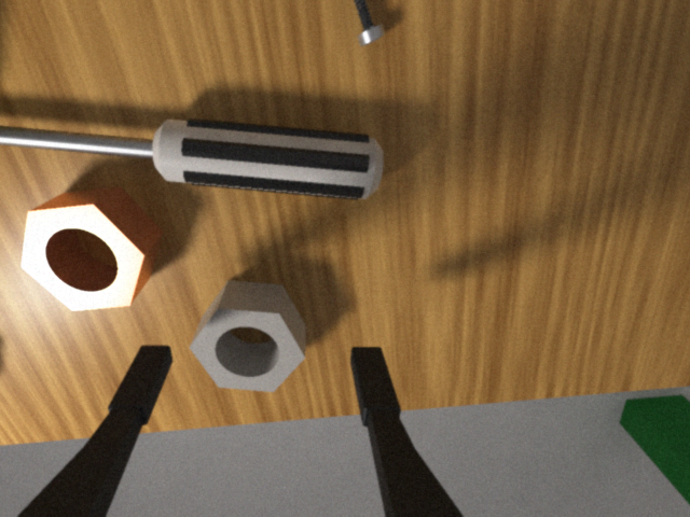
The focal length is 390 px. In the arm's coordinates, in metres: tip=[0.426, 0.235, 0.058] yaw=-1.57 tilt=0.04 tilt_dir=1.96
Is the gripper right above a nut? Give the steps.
Nut: at (245, 357)
Spot straight below the gripper: (269, 302)
Error right in the picture ~ -0.010 m
Error up in the picture ~ -0.021 m
Picture right, in the arm's axes = (cos(yaw), sin(yaw)) = (cos(-1.57), sin(-1.57)) = (0.001, -1.000)
Picture up, in the arm's axes = (-sin(yaw), cos(yaw)) = (1.000, 0.001)
Move = error right * picture right + error up * picture up = -0.010 * (0.001, -1.000) + (-0.021) * (1.000, 0.001) = (-0.021, 0.010) m
Goal = tip + move = (0.426, 0.235) + (-0.021, 0.010) = (0.405, 0.245) m
Length of the move = sqrt((-0.021)**2 + 0.010**2) = 0.023 m
Lined up (within 0.02 m)? 0.023 >= 0.02, so no
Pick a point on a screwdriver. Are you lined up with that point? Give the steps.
Screwdriver: at (221, 154)
Spot straight below the gripper: (269, 302)
Error right in the picture ~ -0.011 m
Error up in the picture ~ 0.065 m
Picture right, in the arm's axes = (cos(yaw), sin(yaw)) = (cos(-1.57), sin(-1.57)) = (0.001, -1.000)
Picture up, in the arm's axes = (-sin(yaw), cos(yaw)) = (1.000, 0.001)
Move = error right * picture right + error up * picture up = -0.011 * (0.001, -1.000) + 0.065 * (1.000, 0.001) = (0.065, 0.011) m
Goal = tip + move = (0.426, 0.235) + (0.065, 0.011) = (0.491, 0.246) m
Length of the move = sqrt(0.065**2 + 0.011**2) = 0.066 m
Lined up (within 0.02 m)? 0.066 >= 0.02, so no
